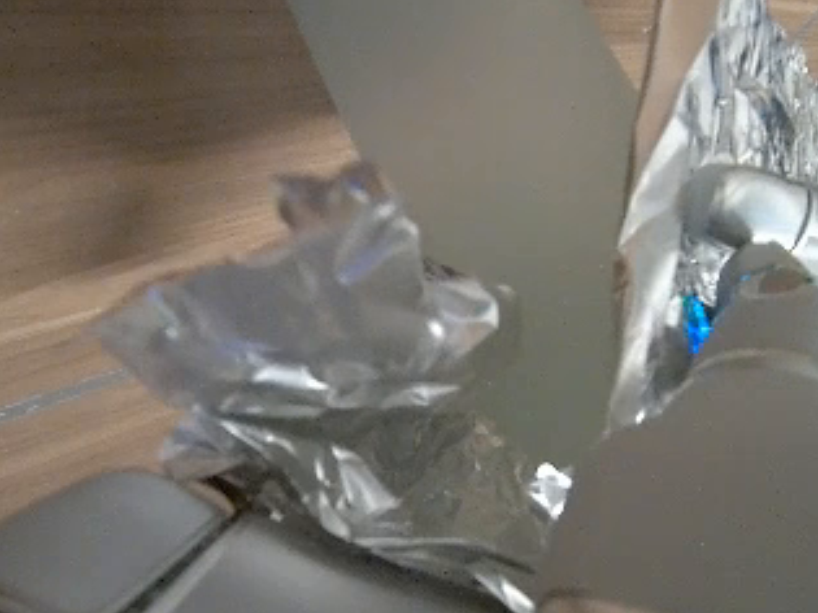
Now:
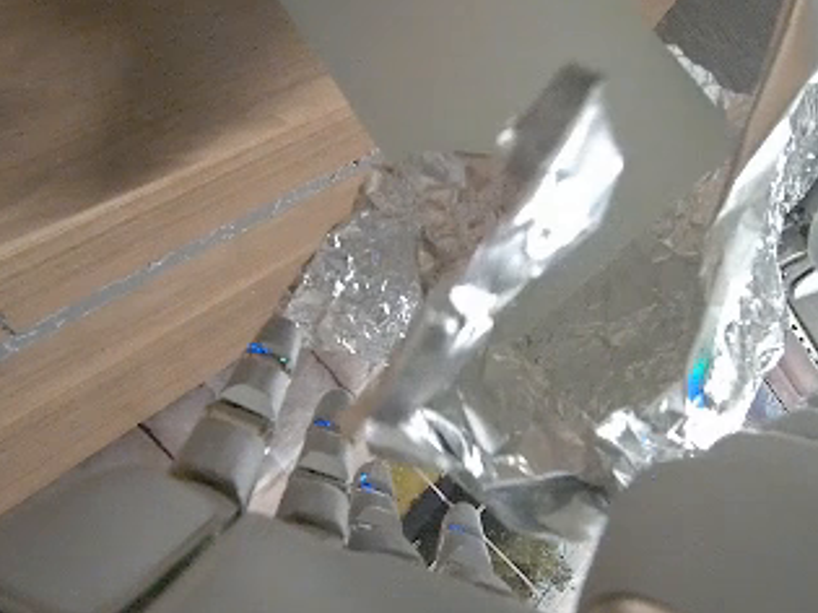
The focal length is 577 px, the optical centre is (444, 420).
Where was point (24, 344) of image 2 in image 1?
out of view
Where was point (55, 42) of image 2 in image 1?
[50, 180]
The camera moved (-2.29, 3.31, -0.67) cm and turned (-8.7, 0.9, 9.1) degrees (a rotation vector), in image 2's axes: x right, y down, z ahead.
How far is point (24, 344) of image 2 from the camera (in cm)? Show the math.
In image 1: out of view, so can't triangulate
Depth by eye ~ 32.1 cm
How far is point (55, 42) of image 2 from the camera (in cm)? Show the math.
In image 1: (50, 180)
Lens distortion: small, but non-square pixels can throw off triangulation
Depth by eye ~ 19.2 cm
